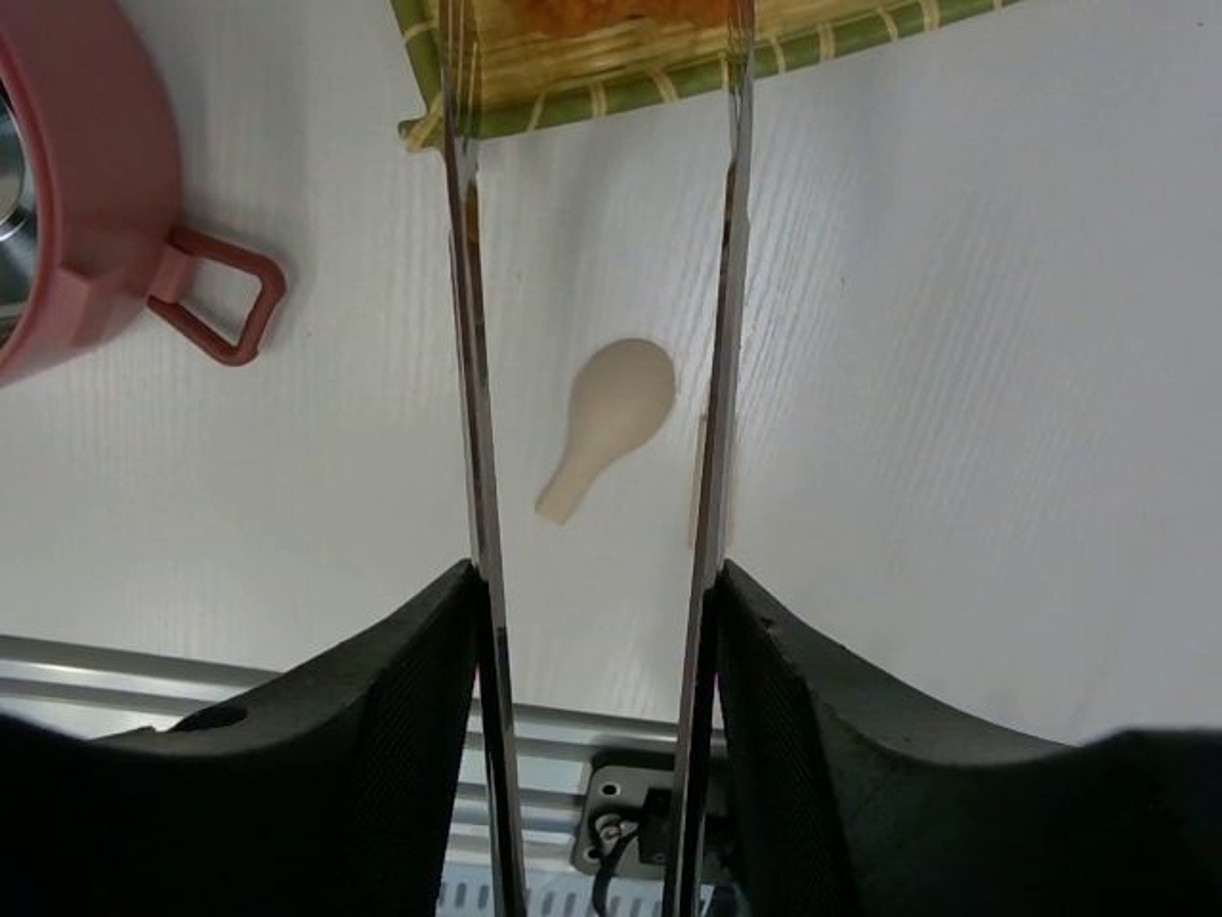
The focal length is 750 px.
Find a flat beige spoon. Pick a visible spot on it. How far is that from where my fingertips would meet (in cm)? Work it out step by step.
Where the fingertips would meet: pixel (592, 566), depth ≈ 14.9 cm
Flat beige spoon: pixel (615, 423), depth ≈ 27.2 cm
Ahead = object depth − fingertip depth = 27.2 − 14.9 = 12.3 cm
Right of the fingertips ≈ 0.5 cm
Down from the fingertips ≈ -3.5 cm
Total distance = √(ahead² + right² + down²) = √(12.3² + 0.5² + (-3.5)²) = 12.8 cm
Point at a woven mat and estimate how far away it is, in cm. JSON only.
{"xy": [575, 67], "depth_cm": 21.5}
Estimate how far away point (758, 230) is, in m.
0.249
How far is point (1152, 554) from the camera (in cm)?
30.9
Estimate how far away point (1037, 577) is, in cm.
31.1
